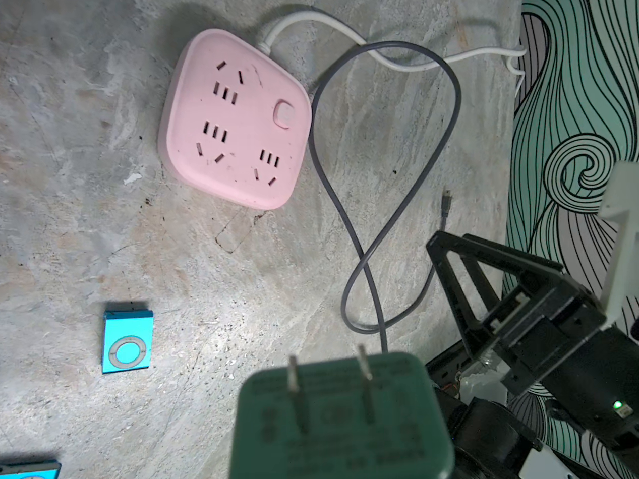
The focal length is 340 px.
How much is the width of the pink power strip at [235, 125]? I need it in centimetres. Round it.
10 centimetres.
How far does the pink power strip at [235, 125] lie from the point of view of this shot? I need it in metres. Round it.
0.23 metres.
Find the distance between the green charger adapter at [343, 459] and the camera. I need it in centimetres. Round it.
6 centimetres.
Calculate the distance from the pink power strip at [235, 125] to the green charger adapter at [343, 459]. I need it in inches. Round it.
9 inches.
